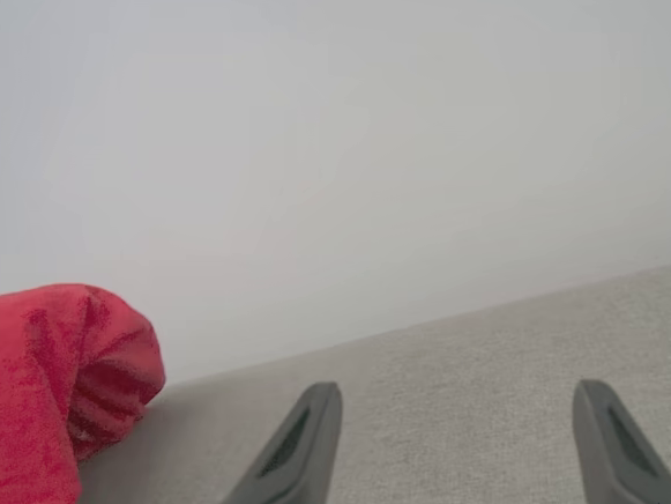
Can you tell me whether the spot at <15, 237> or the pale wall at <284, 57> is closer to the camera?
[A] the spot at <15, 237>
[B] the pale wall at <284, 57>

B

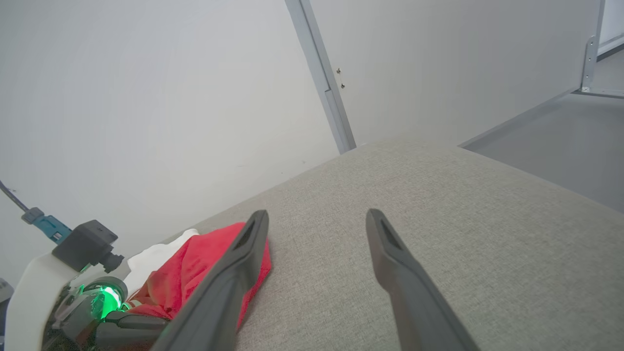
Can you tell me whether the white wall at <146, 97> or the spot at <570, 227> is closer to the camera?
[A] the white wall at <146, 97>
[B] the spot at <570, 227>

B

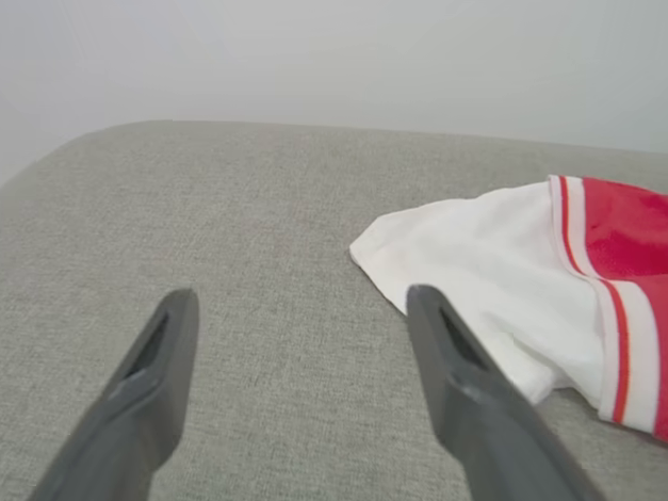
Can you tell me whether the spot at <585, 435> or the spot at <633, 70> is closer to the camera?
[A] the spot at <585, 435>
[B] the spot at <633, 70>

A

